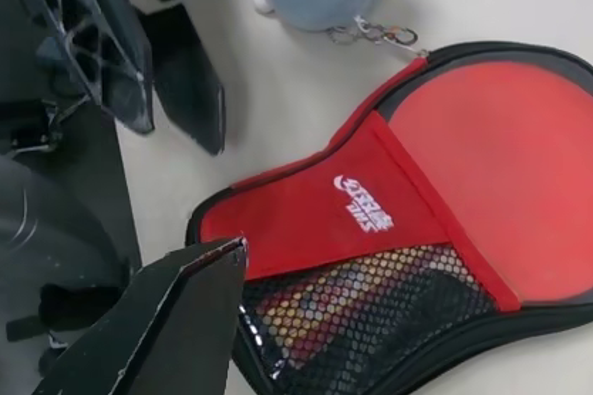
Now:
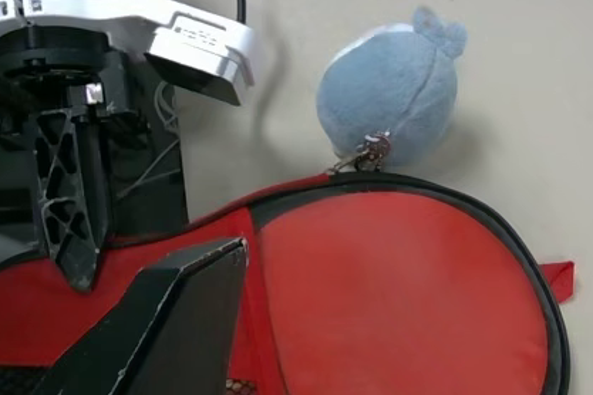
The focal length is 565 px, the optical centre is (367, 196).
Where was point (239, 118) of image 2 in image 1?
out of view
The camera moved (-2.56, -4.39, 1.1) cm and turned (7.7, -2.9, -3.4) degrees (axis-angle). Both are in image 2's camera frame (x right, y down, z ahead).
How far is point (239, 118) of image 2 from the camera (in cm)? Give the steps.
Same point in image 1: out of view, so can't triangulate
Depth by eye ≈ 34.5 cm
